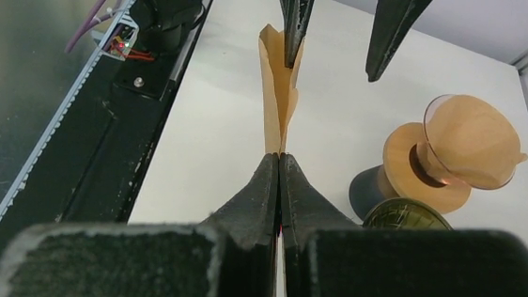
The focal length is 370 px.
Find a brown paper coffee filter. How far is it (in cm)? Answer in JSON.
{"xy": [473, 141], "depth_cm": 43.8}
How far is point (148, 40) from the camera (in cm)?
54.9
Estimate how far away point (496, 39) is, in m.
0.834
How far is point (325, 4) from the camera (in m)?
0.771
